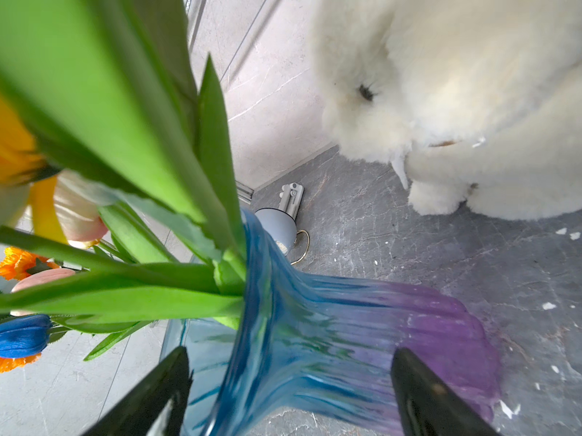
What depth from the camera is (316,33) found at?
0.136 m

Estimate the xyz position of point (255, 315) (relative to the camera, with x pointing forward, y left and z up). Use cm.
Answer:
(8.0, 1.2, -3.0)

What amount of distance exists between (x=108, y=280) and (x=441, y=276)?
0.262 m

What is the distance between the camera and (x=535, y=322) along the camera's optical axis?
17.5cm

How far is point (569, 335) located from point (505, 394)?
0.189ft

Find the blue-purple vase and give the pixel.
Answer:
[318,331]

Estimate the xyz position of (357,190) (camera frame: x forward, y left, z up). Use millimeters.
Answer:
(380, -103, 40)

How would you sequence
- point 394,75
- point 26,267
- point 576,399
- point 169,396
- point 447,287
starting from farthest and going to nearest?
1. point 26,267
2. point 447,287
3. point 576,399
4. point 394,75
5. point 169,396

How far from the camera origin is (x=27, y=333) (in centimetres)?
22.0

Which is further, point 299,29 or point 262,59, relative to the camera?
point 262,59

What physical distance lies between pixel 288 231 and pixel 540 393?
312 mm

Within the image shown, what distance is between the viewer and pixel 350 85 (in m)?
0.135

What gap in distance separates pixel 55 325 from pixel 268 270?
10.69 inches

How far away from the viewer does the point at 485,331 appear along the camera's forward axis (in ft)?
0.642

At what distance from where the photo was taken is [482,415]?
16.4 centimetres

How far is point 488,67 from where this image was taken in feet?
0.291

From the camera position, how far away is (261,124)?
514 millimetres

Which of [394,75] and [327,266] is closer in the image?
[394,75]
